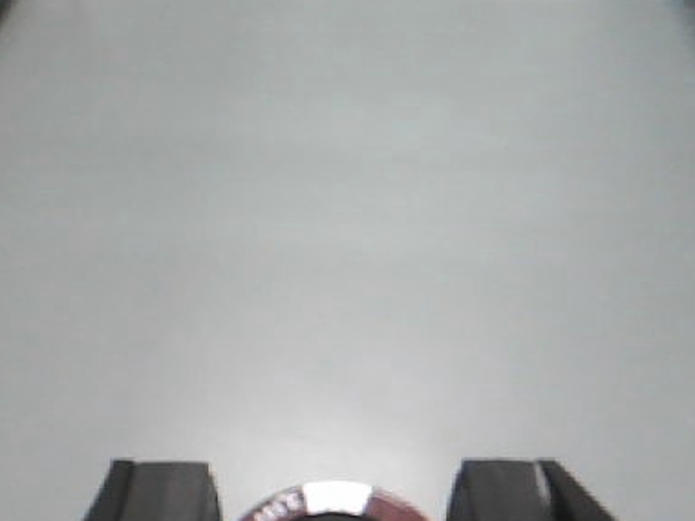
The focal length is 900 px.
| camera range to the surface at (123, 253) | 1.65 metres |
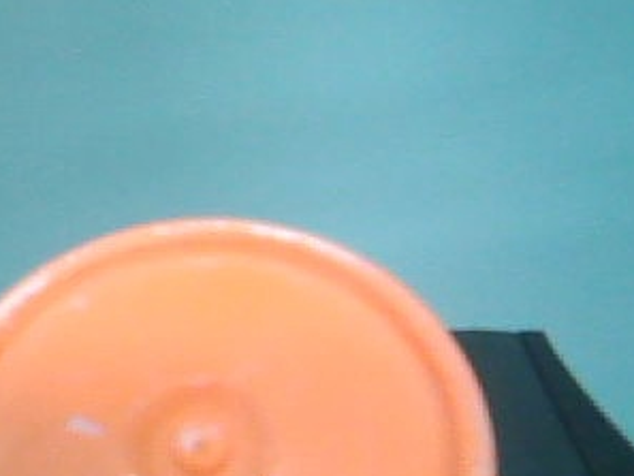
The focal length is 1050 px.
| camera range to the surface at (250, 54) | 1.72 metres |
